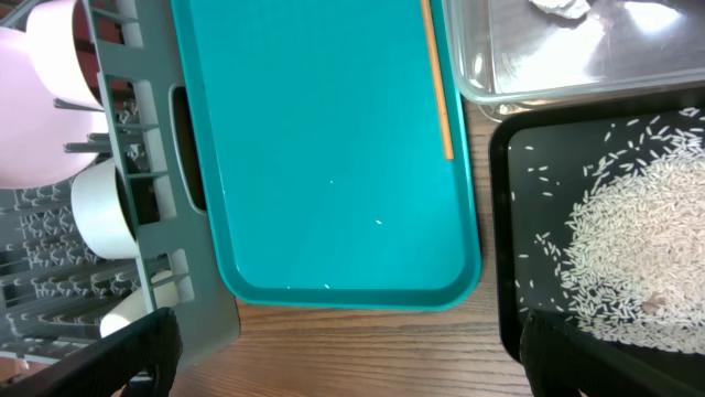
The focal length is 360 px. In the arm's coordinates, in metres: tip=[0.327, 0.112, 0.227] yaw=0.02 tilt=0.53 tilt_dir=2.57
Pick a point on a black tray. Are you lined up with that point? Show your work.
Black tray: pixel (564, 131)
Spot straight below the gripper: (467, 206)
Gap right in the image ≈ 0.065 m
Gap up in the image ≈ 0.059 m
Image right, in the arm's axes = (cos(yaw), sin(yaw)) = (cos(0.02), sin(0.02)) = (1.000, 0.020)
Image up, in the arm's axes = (-sin(yaw), cos(yaw)) = (-0.020, 1.000)
Move = gap right × image right + gap up × image up = 0.065 × (1.000, 0.020) + 0.059 × (-0.020, 1.000) = (0.064, 0.060) m
Target = tip + move = (0.327, 0.112) + (0.064, 0.060) = (0.391, 0.172) m
Distance to move = √(0.064² + 0.060²) = 0.088 m
Lined up (within 0.02 m)? 0.088 ≥ 0.02, so no
